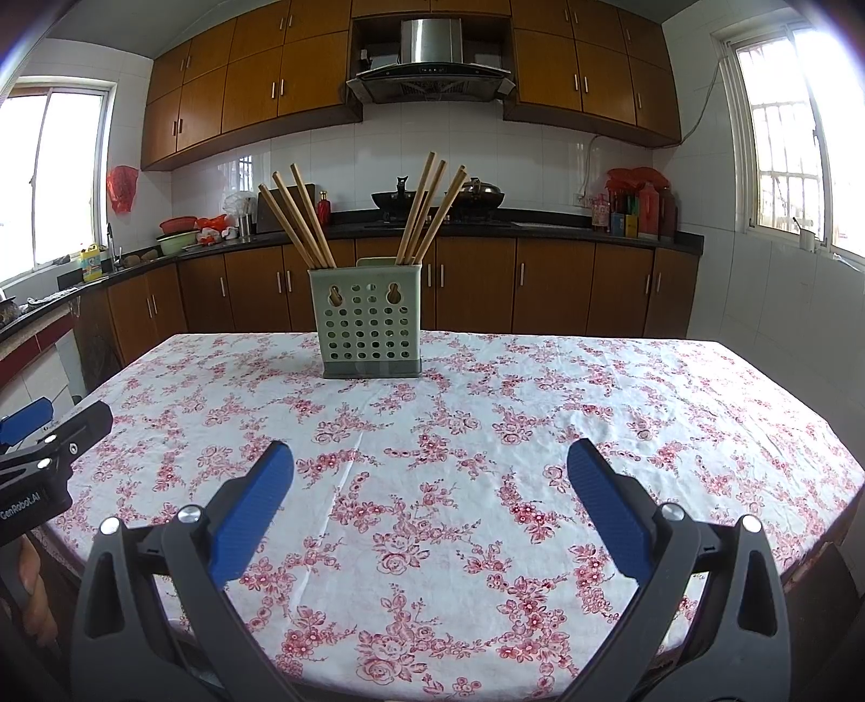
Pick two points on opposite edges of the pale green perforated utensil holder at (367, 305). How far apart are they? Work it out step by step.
Physical size ≈ 12.7 cm
Opposite edges: (315, 318), (419, 317)
Size in pixels = √((419 − 315)² + (318 − 317)²) = 104 px
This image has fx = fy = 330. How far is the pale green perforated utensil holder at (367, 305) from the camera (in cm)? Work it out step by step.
Distance from the camera = focal length × physical size / size in pixels = 330 × 12.7 / 104 = 40.3 cm
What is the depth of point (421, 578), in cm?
17.5
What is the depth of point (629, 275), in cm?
149.6
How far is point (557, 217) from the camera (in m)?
1.918
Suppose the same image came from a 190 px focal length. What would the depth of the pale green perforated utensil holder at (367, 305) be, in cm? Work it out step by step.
Distance from the camera = focal length × physical size / size in pixels = 190 × 12.7 / 104 = 23.2 cm
